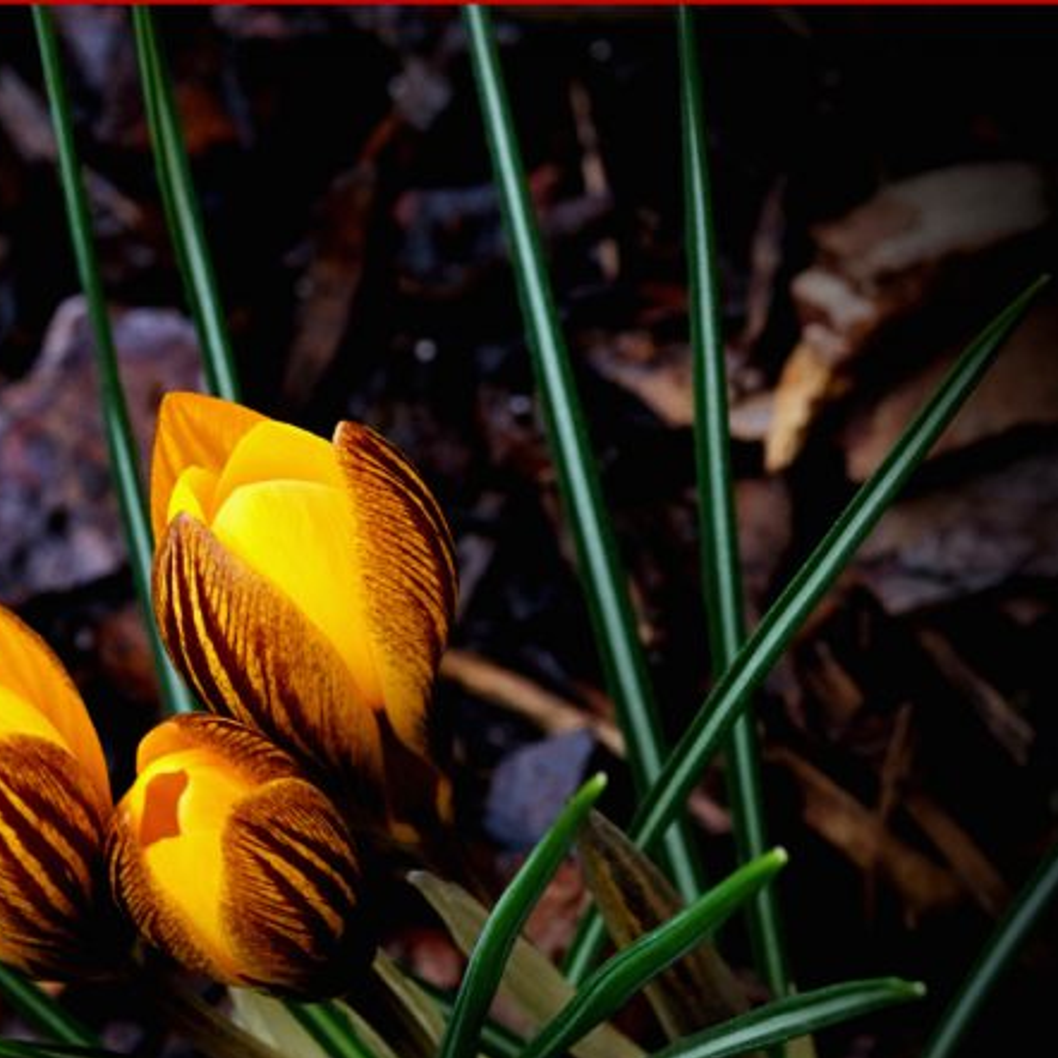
The overall length of the yellow crocus flower @ 305,590 works out to 3.6 centimeters.
The yellow crocus flower @ 305,590 measures 2.2 centimeters across.
The z-distance from the camera to the brown striped petal @ 400,575 is 19.0 centimeters.
The yellow crocus flower @ 305,590 lies at roughly 18.9 centimeters from the camera.
Measured point to point, the brown striped petal @ 400,575 and the yellow crocus flower @ 305,590 are 0.7 centimeters apart.
